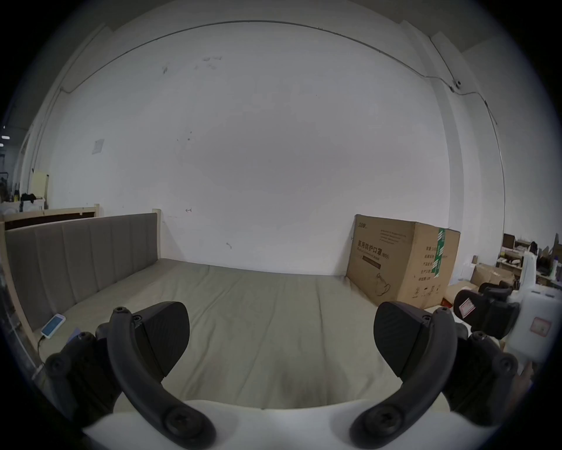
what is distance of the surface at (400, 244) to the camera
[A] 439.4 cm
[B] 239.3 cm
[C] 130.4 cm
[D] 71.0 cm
D
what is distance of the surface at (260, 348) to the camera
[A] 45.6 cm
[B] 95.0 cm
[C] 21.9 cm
A
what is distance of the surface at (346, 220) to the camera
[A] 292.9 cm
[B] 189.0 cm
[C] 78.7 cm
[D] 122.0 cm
D
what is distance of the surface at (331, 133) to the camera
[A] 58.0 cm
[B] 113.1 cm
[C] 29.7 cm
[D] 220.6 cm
B
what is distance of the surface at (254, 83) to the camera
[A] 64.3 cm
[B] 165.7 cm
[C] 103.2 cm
C
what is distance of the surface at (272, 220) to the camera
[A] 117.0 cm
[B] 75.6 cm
A
